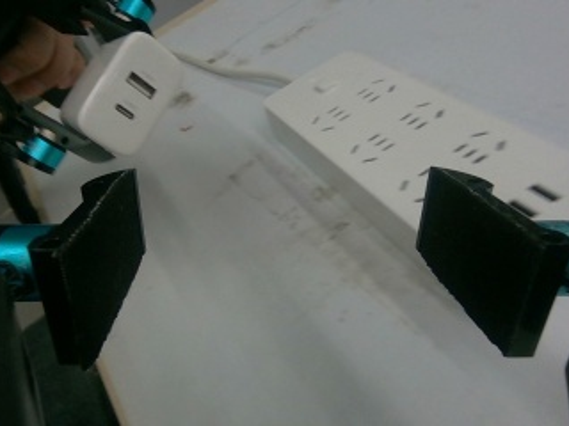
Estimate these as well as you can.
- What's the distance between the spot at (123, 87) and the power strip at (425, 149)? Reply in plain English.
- Best guess: 0.164 m.
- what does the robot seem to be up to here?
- it looks like it's getting ready to plug something in.
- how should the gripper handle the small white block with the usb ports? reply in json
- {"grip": "hold it firmly by its sides", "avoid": "covering the usb ports", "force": "moderate"}
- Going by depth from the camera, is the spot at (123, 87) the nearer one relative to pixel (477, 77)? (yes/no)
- yes
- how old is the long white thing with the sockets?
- can't tell from a photo
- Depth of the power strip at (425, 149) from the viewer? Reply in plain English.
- I'd say 0.226 m.
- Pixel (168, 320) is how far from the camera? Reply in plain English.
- About 0.232 m from the camera.
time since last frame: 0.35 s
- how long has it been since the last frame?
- 0.35 s
